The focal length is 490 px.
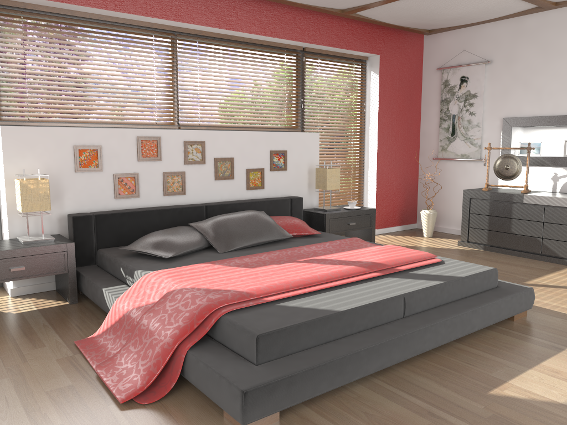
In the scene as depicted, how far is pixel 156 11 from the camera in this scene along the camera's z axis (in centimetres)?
401

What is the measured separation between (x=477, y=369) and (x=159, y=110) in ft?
10.7

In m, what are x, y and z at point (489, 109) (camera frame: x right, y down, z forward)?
(2.31, -1.15, 5.49)

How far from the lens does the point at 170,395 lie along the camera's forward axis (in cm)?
212

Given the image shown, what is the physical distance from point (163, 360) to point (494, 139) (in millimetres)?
4641

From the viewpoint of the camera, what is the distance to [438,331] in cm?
249

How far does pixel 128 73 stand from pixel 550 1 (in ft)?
12.7

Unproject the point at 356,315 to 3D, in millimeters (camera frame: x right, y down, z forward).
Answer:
(348, 488, 2332)

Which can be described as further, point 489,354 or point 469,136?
point 469,136

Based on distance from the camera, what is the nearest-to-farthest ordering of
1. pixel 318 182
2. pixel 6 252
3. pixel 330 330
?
pixel 330 330
pixel 6 252
pixel 318 182

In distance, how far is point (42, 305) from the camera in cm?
330

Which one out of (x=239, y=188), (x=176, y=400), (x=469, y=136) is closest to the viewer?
(x=176, y=400)

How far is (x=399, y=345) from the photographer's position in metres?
2.30

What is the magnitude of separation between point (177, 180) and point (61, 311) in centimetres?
146

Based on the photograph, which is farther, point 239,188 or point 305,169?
point 305,169

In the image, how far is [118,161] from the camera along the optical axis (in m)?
3.86

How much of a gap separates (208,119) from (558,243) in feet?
11.2

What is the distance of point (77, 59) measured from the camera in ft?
12.8

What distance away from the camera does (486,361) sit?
2.46 metres

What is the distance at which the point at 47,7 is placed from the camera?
3.67 metres

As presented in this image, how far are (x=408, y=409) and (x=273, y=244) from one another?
1953 mm

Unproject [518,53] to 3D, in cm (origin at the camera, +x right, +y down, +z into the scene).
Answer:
(248, -168, 519)

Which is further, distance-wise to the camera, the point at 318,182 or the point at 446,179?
the point at 446,179
